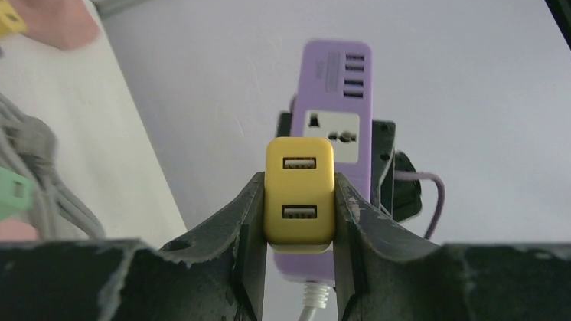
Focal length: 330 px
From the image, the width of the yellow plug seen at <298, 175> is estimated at 25 mm.
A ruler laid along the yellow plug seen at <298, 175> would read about 41 mm.
